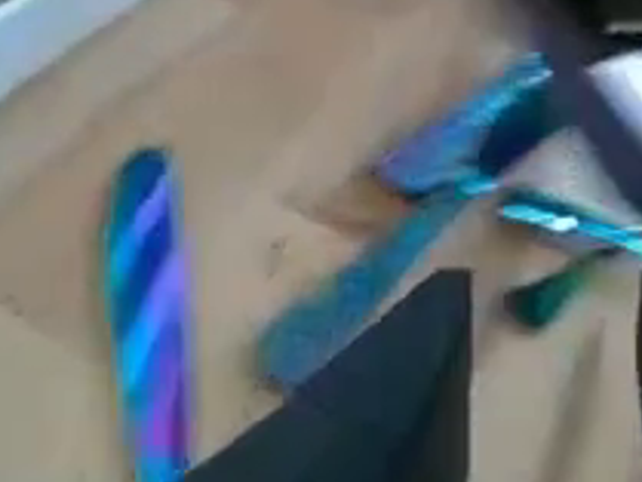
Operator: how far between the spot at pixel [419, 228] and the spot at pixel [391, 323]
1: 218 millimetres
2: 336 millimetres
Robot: 1
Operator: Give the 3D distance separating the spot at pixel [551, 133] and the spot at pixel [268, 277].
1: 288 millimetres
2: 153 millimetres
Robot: 2
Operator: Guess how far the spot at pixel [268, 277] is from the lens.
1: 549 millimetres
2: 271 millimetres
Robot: 2
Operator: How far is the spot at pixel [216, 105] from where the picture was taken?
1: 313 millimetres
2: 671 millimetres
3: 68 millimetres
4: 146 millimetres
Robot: 1
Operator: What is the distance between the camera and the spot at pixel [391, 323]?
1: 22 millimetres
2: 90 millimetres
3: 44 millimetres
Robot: 2
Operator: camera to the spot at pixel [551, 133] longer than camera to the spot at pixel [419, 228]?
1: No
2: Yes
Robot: 2
